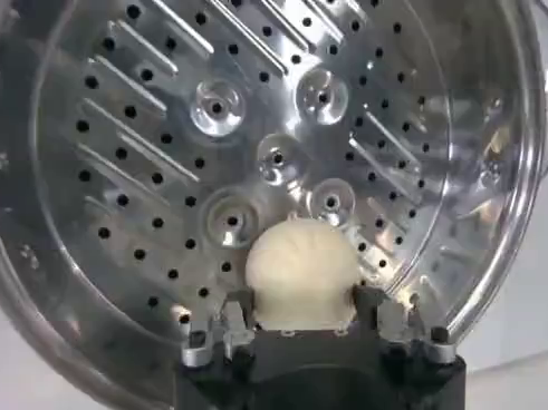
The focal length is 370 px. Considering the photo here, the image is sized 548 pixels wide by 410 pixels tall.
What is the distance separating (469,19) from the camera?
0.726 ft

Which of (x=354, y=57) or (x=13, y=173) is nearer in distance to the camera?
(x=13, y=173)

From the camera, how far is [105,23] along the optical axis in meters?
0.201

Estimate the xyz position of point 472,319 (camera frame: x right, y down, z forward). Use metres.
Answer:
(0.122, 0.070, 0.216)

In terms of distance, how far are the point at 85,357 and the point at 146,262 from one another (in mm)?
73

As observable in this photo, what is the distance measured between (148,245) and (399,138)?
0.190m

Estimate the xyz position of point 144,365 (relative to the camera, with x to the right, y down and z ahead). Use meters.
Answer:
(-0.073, 0.091, 0.207)

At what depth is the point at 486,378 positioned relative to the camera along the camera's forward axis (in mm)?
528

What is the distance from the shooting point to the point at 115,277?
0.741ft

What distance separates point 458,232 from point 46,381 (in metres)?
0.407

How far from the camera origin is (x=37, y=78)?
0.616 feet

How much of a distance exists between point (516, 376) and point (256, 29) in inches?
23.90

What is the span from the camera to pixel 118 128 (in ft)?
0.700

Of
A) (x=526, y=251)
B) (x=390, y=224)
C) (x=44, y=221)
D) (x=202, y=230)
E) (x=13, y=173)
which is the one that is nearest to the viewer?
(x=13, y=173)

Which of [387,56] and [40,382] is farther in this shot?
[40,382]

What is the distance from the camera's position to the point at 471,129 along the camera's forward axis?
0.255 metres

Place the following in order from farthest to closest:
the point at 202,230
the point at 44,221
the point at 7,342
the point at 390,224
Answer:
the point at 7,342, the point at 390,224, the point at 202,230, the point at 44,221

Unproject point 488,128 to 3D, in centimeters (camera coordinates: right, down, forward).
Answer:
(14.6, -5.2, 24.1)

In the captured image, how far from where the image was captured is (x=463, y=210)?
25.9 centimetres

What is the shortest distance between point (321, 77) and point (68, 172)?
0.543ft

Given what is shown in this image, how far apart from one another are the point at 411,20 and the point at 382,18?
0.076 ft

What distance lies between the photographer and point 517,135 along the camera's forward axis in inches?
8.59

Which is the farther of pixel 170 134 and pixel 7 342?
pixel 7 342
